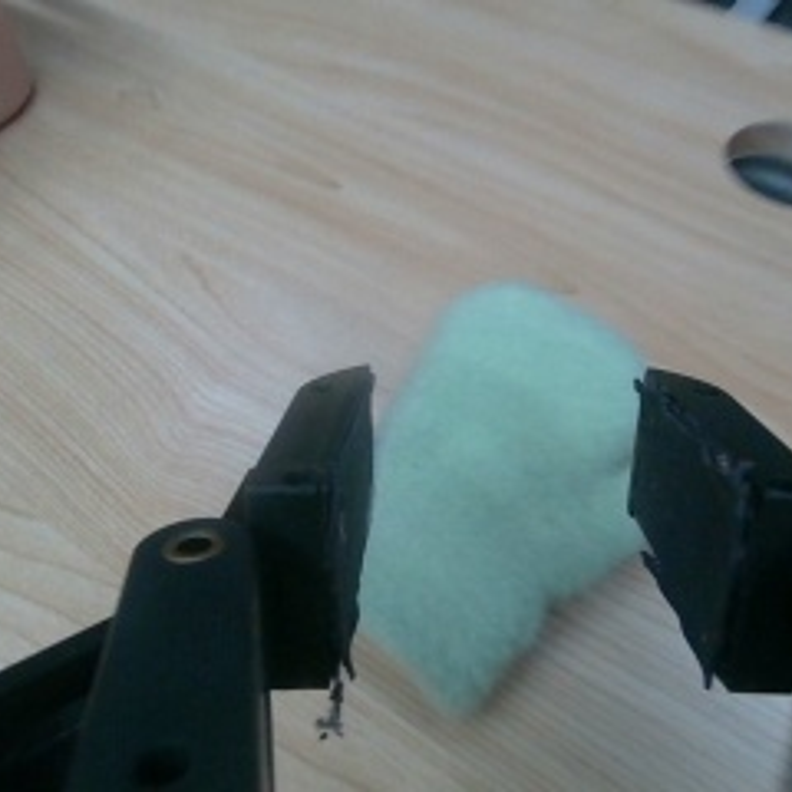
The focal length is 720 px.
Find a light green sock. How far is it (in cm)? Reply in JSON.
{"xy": [506, 529], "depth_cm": 17.7}
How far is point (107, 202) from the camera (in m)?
0.266
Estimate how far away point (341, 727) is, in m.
0.172
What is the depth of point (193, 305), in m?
0.240
